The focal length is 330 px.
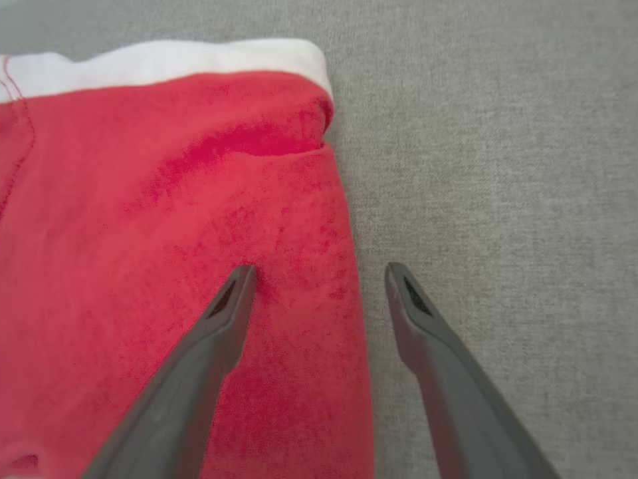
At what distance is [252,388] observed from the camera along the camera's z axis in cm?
10.9

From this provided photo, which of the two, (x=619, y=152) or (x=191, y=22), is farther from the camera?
(x=191, y=22)

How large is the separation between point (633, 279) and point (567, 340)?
0.032 metres

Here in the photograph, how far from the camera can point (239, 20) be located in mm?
187

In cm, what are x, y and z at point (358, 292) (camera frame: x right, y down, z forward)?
(1.4, 2.0, 11.8)

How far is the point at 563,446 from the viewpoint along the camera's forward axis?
3.82 inches

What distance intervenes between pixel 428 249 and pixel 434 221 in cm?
1.2

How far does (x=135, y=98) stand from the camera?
0.154 metres

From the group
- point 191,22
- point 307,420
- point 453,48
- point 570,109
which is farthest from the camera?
point 191,22

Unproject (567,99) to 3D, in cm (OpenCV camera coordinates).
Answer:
(10.1, -5.7, 13.0)

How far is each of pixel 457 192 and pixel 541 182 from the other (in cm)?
3.1

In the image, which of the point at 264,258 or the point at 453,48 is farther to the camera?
the point at 453,48

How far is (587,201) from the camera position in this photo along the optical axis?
0.381 ft

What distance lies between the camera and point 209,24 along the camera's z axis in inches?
7.57

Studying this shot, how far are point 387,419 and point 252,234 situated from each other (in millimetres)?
84

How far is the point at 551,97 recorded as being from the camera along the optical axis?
0.132m

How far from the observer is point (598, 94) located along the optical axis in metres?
0.128

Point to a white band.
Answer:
(158,56)
